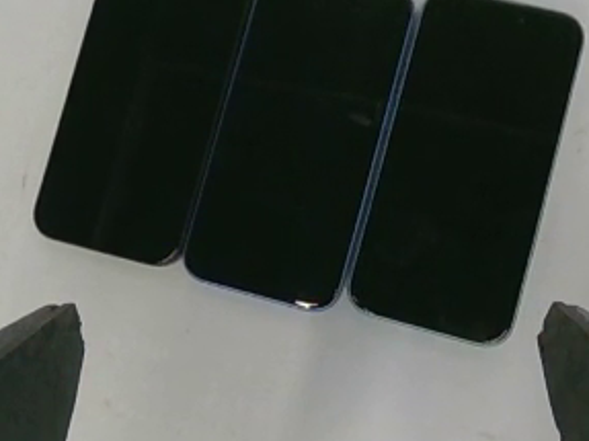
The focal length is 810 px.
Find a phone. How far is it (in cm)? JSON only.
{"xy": [167, 25], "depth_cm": 36.3}
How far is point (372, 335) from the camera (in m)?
0.343
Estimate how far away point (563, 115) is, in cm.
34.2
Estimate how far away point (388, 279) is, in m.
0.341
